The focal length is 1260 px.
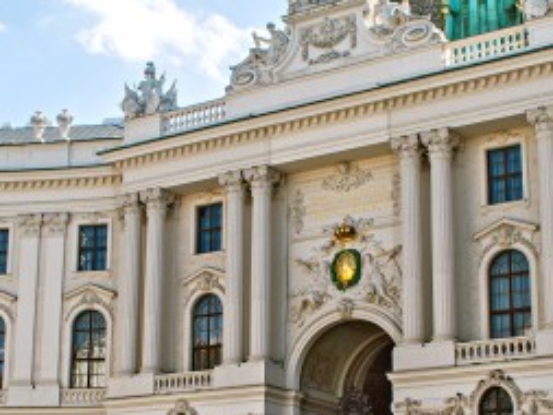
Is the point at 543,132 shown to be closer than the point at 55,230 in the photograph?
Yes

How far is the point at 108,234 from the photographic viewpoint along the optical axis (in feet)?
155

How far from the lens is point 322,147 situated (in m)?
41.5

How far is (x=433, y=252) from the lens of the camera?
38602mm

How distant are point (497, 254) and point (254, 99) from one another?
34.4 ft

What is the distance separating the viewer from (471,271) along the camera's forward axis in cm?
3870

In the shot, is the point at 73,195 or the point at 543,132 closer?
the point at 543,132

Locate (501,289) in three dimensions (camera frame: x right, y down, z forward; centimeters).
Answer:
(682, 249, 3824)

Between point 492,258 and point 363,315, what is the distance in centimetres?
459

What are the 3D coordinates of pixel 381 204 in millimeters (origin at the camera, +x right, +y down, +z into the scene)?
(3407, -96, 41159)

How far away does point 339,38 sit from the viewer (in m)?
42.7

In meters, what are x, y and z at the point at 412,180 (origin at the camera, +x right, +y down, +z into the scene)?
(4.24, -0.84, 39.74)

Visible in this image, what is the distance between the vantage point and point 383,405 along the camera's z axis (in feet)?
140

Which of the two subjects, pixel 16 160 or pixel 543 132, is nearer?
pixel 543 132

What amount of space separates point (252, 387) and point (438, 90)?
1100 cm

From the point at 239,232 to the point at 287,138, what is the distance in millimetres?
3543

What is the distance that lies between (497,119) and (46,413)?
63.5ft

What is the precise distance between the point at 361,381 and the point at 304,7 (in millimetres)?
12935

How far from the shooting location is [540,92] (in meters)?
37.9

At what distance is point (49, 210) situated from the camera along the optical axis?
157 feet

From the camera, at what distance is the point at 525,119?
126 ft
